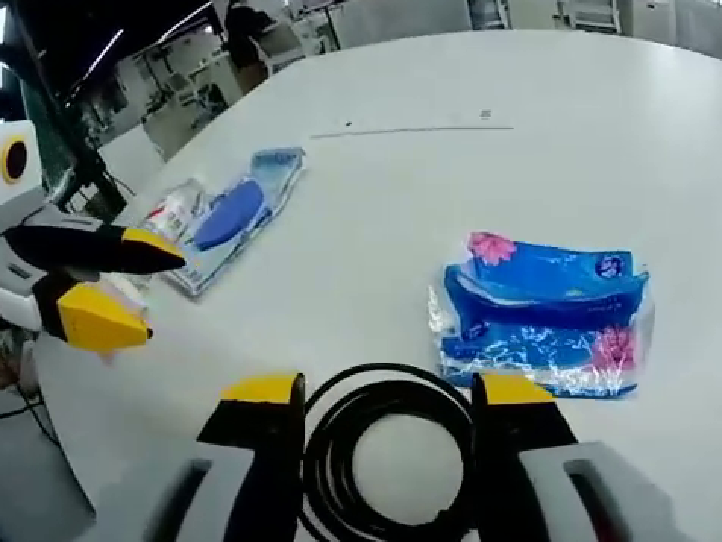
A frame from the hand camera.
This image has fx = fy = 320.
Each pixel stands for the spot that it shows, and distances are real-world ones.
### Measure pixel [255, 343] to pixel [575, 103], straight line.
It's about 46.8 cm.

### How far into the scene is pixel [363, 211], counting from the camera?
About 30.1 cm from the camera.

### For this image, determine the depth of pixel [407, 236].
26.4 cm from the camera.

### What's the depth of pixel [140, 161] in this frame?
The camera is 163.3 cm from pixel [140, 161].

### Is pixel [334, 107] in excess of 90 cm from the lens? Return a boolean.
false

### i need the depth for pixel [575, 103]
Close to 31.4 cm.

